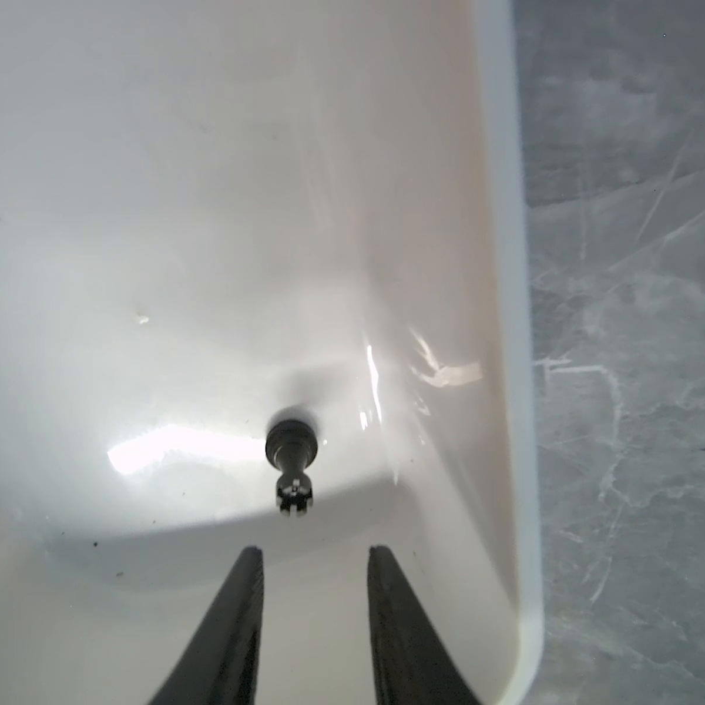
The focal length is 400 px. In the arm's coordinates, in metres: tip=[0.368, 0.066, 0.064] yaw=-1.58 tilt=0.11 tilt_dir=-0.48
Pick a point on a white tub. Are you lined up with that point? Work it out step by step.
White tub: at (126, 226)
Where the gripper would land: (307, 500)
Gap right in the picture: about -0.049 m
Gap up in the picture: about 0.070 m
Picture right, in the arm's axes = (cos(yaw), sin(yaw)) = (cos(-1.58), sin(-1.58)) = (-0.009, -1.000)
Picture up, in the arm's axes = (-sin(yaw), cos(yaw)) = (1.000, -0.009)
Move = gap right * picture right + gap up * picture up = -0.049 * (-0.009, -1.000) + 0.070 * (1.000, -0.009) = (0.070, 0.048) m
Target = tip + move = (0.368, 0.066) + (0.070, 0.048) = (0.438, 0.114) m
Distance to move = sqrt(0.070^2 + 0.048^2) = 0.085 m
Lined up (within 0.02 m)? 0.085 >= 0.02, so no
